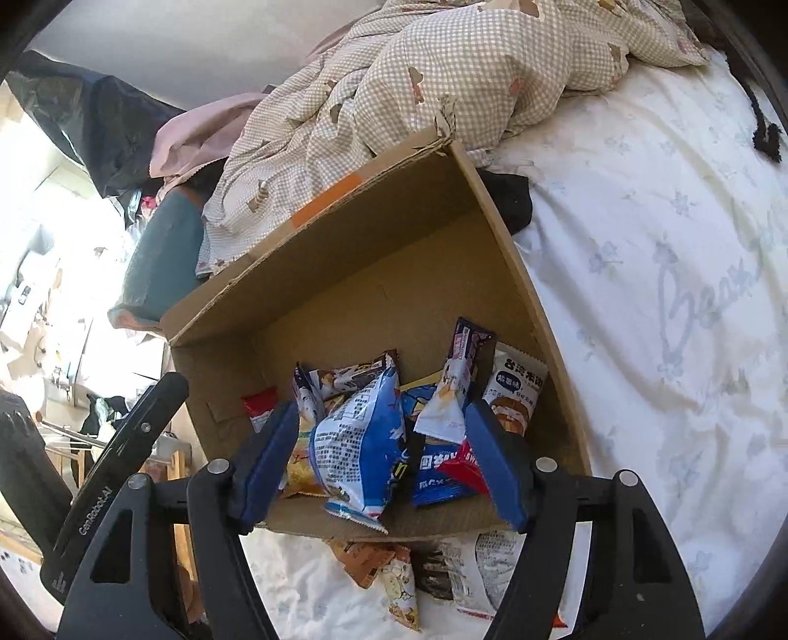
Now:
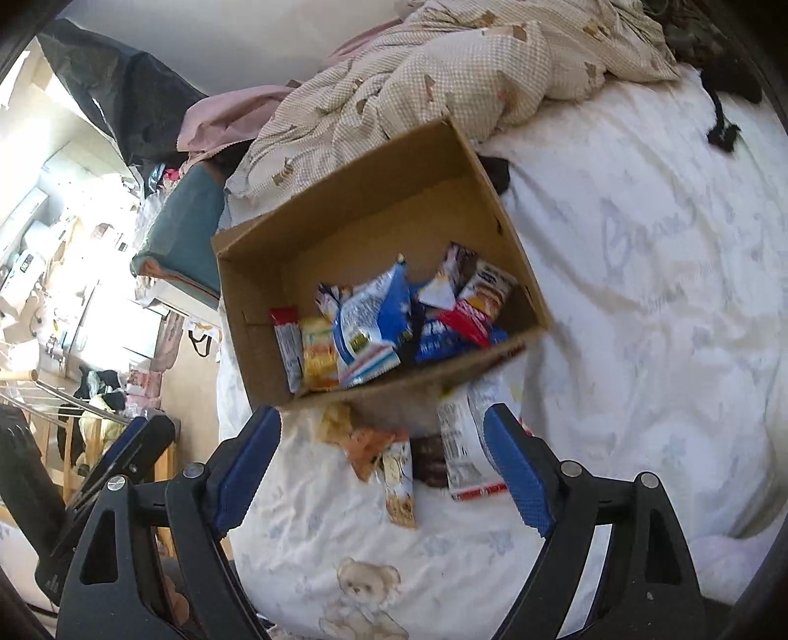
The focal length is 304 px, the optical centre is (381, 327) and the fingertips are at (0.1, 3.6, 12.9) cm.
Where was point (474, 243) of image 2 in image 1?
[491, 320]
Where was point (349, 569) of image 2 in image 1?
out of view
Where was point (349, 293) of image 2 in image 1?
[330, 387]
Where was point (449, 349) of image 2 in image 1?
[456, 491]
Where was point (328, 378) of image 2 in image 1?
[314, 485]
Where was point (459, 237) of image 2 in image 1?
[472, 309]
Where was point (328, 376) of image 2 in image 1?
[314, 484]
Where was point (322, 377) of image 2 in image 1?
[308, 484]
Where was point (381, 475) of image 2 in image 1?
[383, 585]
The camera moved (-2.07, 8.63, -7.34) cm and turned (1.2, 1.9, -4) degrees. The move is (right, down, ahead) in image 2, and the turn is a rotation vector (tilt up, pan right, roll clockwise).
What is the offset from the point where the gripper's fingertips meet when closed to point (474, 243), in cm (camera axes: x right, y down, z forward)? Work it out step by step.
In image 1: (491, 320)
Lens distortion: small
With the camera's turn undone = (491, 320) rotated by (-1.2, -1.9, 4) degrees = (480, 334)
Shift in y = 334 - 243 = 91 px
Pixels from centre = 334 - 327 = 7 px
Depth = (focal length * move down - pixels from centre * move ahead) / shift = (304 * 8.63 - 7 * (-7.34)) / 91 = (2623.52 - (-51.38)) / 91 = 2674.9 / 91 = 29.4 cm
Right of the camera: about 9.5 cm
Down from the camera: about -8.5 cm
From the fingertips = (right, down, depth) - fingertips = (9.5, -8.5, 29.4) - (0.1, 3.6, 12.9) = (9.4, -12.1, 16.5) cm
Is that point where the fingertips would close? no
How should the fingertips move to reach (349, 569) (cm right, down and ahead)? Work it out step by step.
In image 1: out of view, so can't triangulate
Estimated depth: about 23.5 cm
Right of the camera: about -3.2 cm
Down from the camera: about 24.6 cm
From the fingertips = (right, down, depth) - fingertips = (-3.2, 24.6, 23.5) - (0.1, 3.6, 12.9) = (-3.3, 21.0, 10.6) cm
Is that point where the fingertips would close? no
